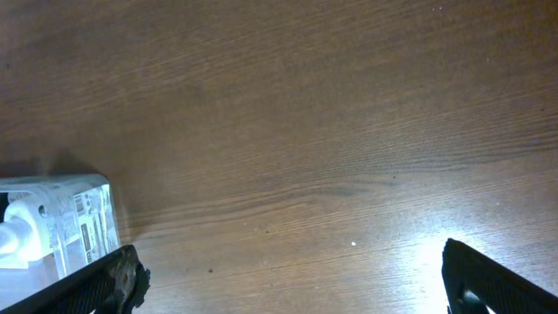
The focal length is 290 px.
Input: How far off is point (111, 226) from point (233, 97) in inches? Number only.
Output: 8.5
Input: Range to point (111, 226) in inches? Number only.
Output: 13.9
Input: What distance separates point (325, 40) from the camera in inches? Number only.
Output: 12.3
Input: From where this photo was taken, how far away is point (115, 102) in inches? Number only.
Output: 13.9
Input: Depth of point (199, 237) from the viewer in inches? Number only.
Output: 14.5
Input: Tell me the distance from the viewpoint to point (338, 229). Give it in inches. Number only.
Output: 13.6
